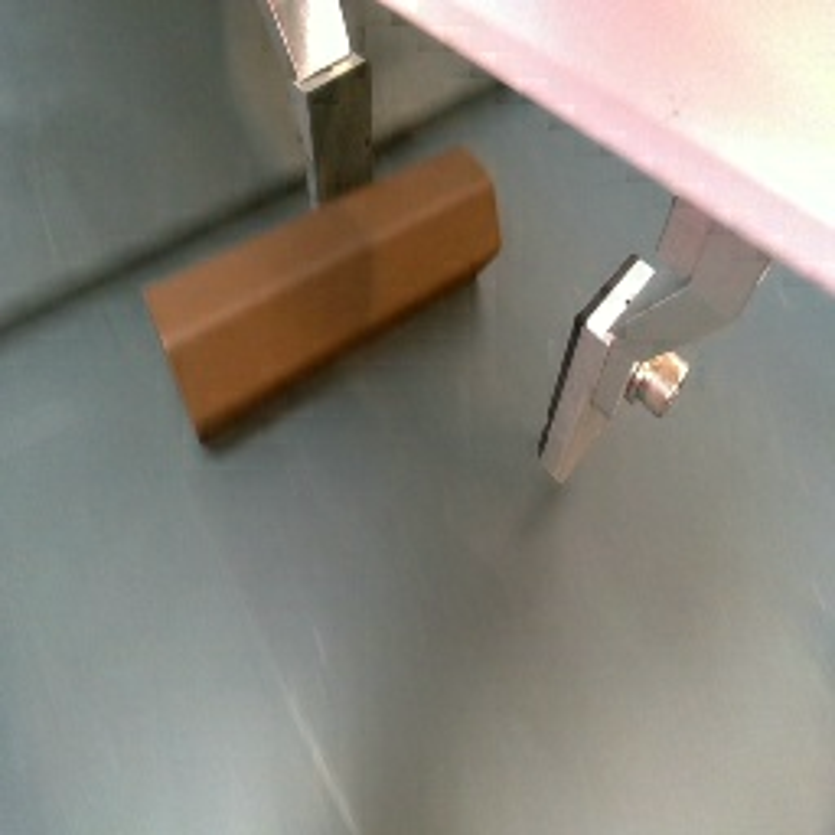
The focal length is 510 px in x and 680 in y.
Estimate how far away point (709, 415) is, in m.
0.154
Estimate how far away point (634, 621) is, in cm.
12.3
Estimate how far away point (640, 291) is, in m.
0.108
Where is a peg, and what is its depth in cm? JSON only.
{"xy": [321, 288], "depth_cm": 13.7}
